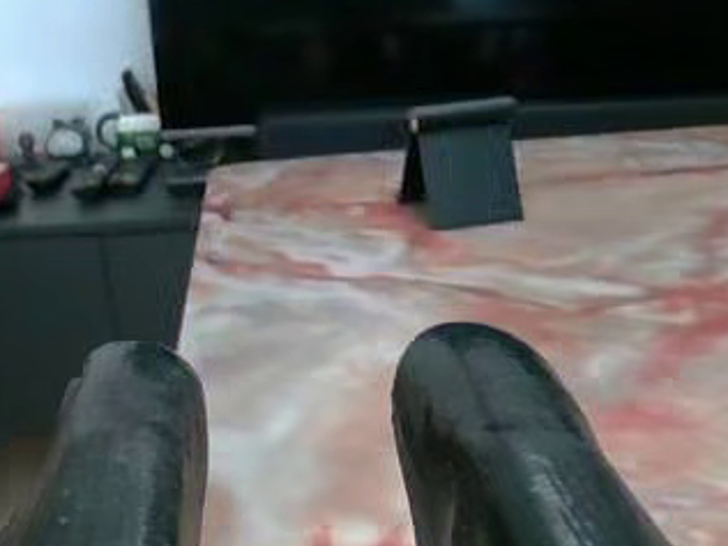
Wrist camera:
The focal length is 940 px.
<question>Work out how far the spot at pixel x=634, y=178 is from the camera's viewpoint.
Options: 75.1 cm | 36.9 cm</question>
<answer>75.1 cm</answer>
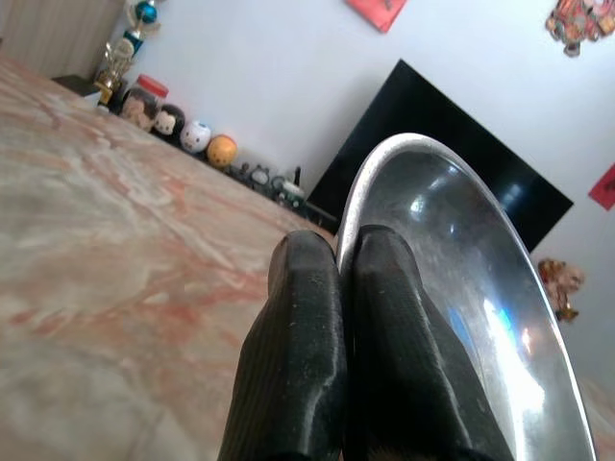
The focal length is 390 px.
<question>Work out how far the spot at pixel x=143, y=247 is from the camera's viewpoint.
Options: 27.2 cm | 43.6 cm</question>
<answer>43.6 cm</answer>
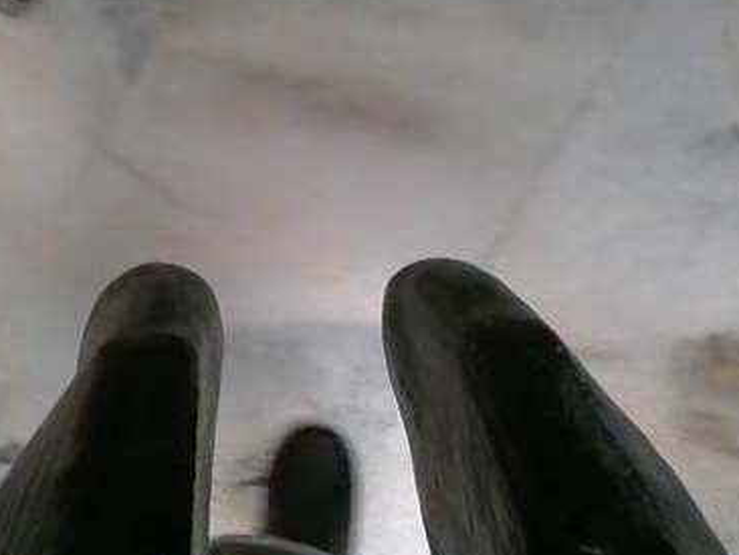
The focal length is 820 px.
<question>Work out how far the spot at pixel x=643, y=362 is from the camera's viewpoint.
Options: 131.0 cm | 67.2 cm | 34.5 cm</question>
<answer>67.2 cm</answer>
